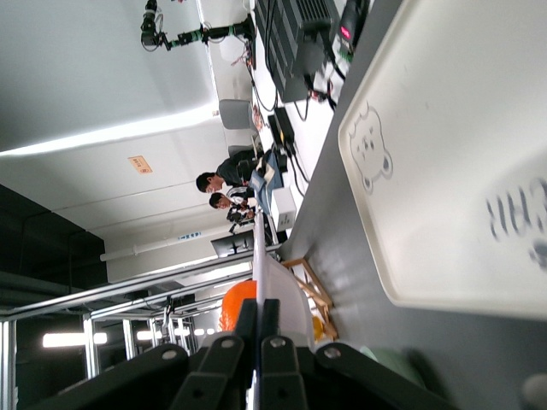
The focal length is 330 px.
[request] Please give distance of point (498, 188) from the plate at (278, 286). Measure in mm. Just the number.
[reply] 180
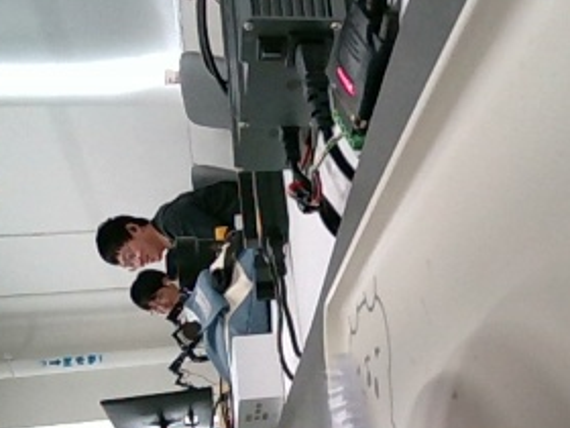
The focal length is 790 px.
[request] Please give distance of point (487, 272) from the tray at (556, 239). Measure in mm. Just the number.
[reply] 45
